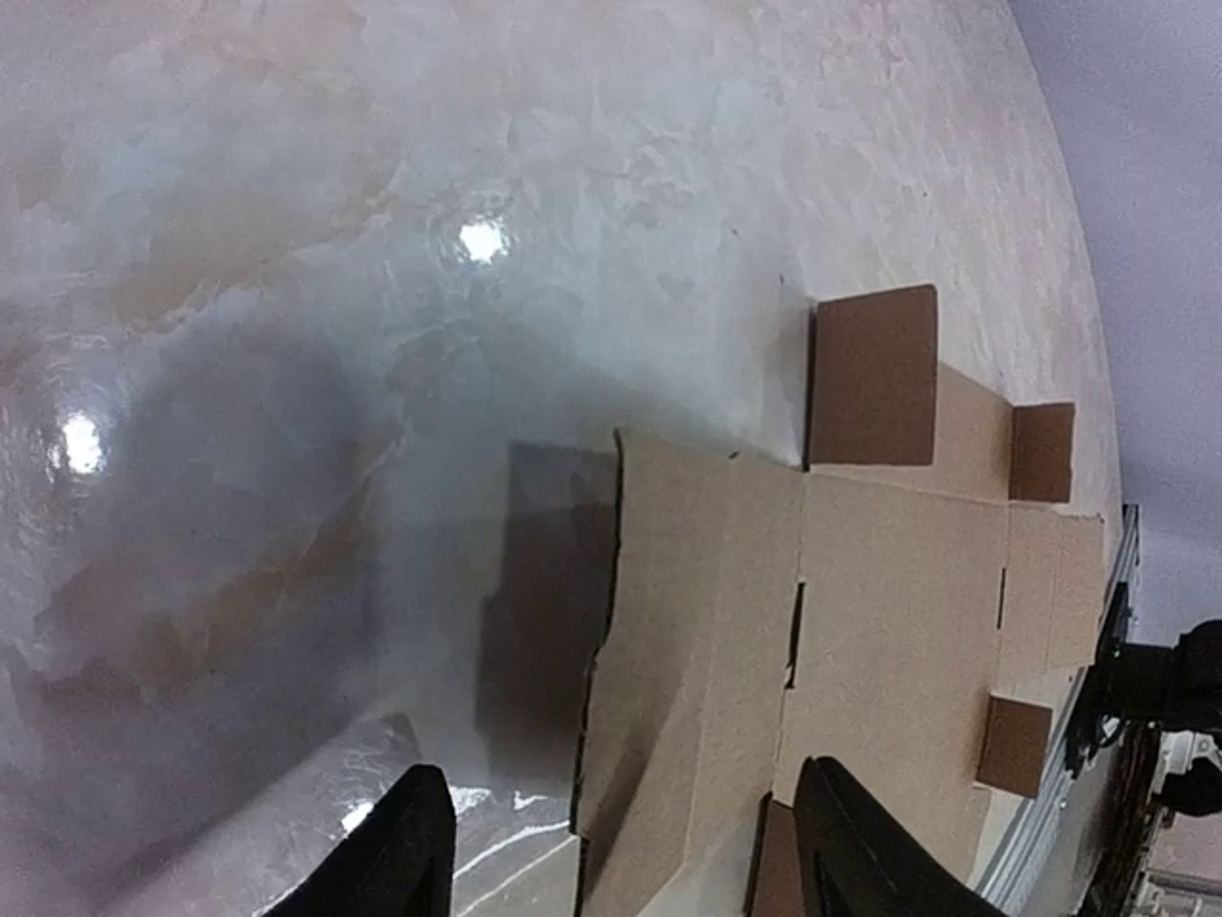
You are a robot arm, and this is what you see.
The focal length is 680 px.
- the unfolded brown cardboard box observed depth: 7.9 inches
